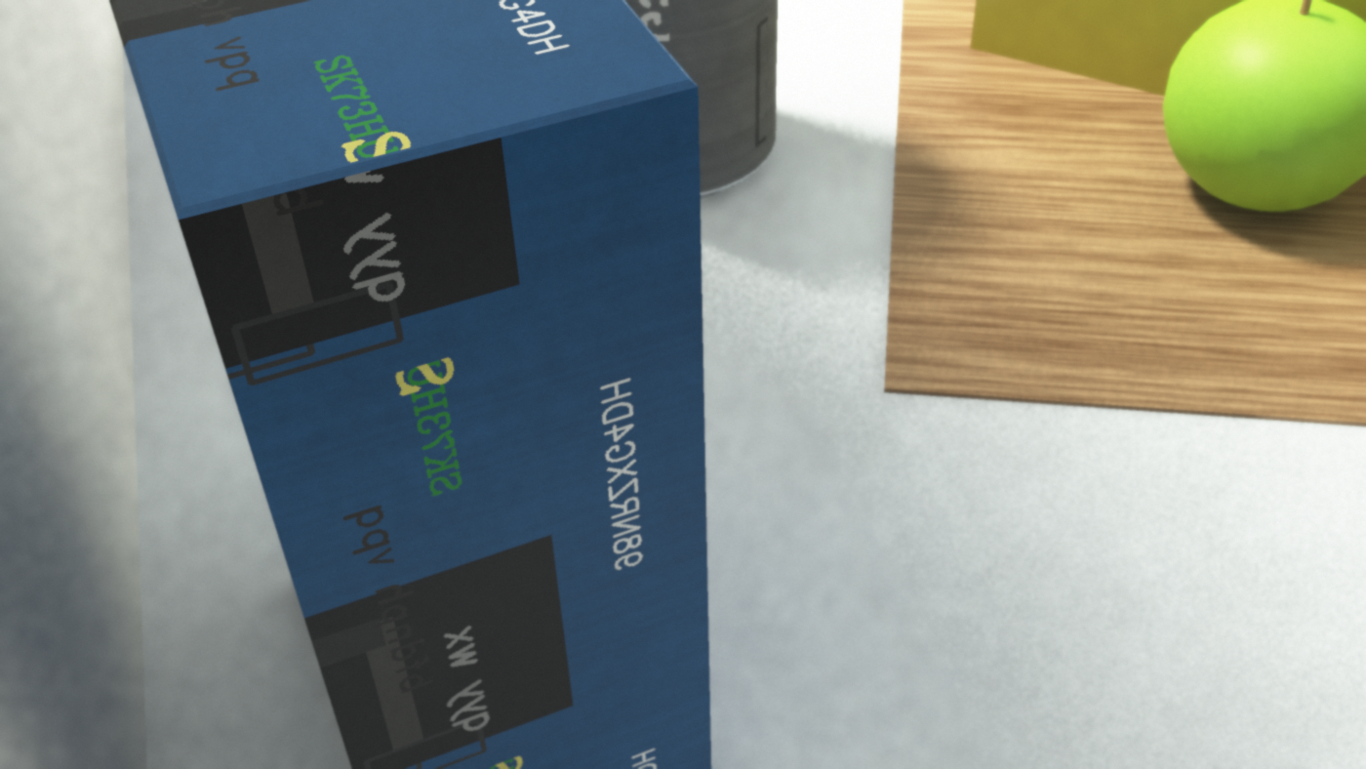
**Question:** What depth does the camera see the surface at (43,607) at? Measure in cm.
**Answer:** 24.6 centimetres

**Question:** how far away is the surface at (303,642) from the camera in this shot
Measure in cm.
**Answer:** 32.0 centimetres

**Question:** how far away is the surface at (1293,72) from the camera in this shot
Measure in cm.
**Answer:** 38.3 centimetres

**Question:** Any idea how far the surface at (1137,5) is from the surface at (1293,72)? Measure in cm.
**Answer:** 8.0 centimetres

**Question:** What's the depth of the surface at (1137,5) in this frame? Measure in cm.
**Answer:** 45.3 centimetres

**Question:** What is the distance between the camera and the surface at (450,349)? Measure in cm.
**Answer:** 18.3 centimetres

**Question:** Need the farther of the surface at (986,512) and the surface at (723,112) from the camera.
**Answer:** the surface at (723,112)

